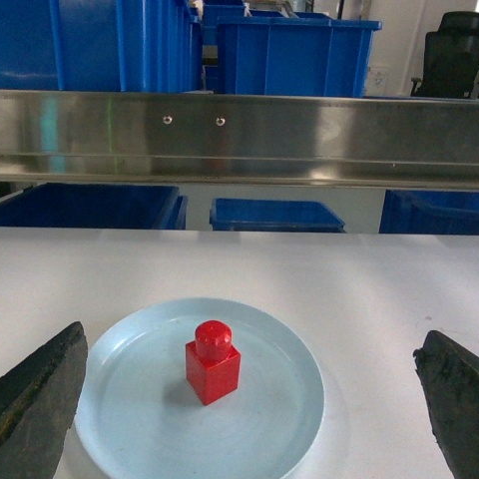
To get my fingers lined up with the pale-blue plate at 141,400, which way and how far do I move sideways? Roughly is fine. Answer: left 7 centimetres
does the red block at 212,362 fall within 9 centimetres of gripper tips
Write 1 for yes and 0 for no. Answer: 0
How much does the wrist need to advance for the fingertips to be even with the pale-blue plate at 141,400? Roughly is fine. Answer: 12 centimetres
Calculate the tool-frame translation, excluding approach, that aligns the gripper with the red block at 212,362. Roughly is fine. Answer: left 1 centimetre; down 14 centimetres
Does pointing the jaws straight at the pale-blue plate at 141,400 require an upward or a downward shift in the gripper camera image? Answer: down
